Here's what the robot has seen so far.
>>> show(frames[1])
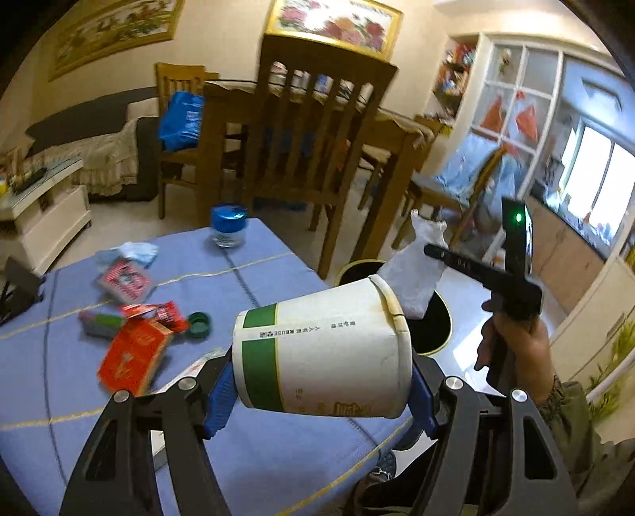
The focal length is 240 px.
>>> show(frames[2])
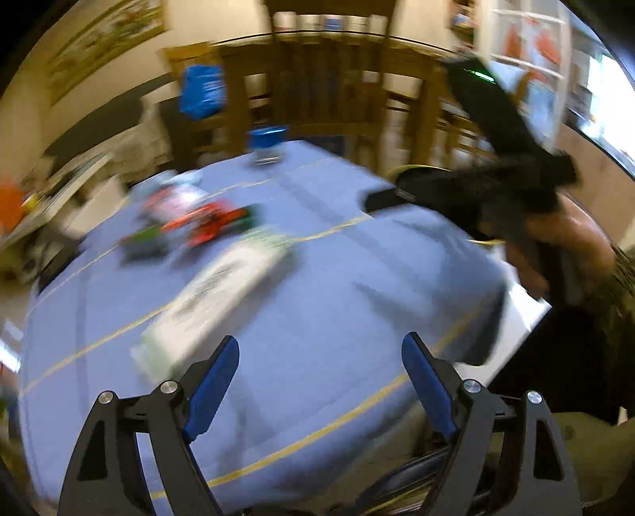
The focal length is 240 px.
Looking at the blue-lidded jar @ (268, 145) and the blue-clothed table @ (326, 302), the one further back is the blue-lidded jar.
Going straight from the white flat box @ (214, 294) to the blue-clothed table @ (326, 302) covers nine centimetres.
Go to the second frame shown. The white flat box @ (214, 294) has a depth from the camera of seventeen centimetres.
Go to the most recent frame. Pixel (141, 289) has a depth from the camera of twenty-one centimetres.
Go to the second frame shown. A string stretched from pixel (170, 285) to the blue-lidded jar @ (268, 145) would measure twenty-seven centimetres.
